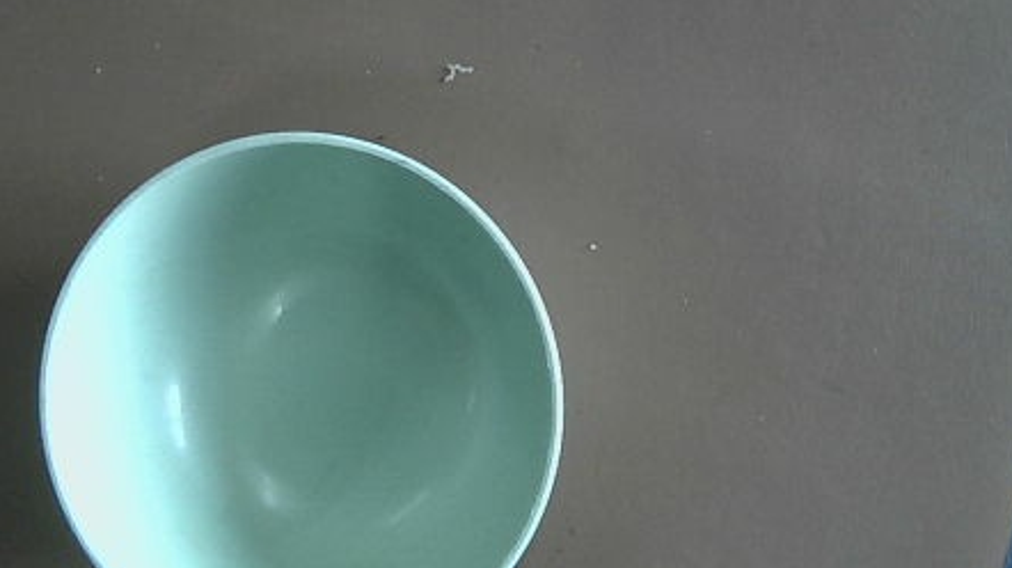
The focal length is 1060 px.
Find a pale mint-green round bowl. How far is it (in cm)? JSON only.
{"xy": [303, 401], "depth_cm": 31.1}
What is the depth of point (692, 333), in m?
0.31
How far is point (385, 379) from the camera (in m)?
0.31
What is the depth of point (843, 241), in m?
0.30
